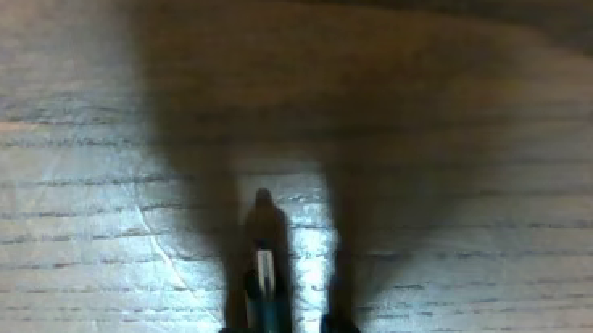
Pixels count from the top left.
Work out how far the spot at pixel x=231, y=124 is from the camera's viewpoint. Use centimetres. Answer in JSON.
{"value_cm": 8}

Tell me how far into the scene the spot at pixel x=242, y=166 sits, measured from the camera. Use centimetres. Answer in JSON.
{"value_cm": 8}

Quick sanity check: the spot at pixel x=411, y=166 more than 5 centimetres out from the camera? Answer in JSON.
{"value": true}

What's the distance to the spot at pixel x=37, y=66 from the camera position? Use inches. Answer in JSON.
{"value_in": 3}

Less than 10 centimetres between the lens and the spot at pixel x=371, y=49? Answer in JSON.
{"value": true}

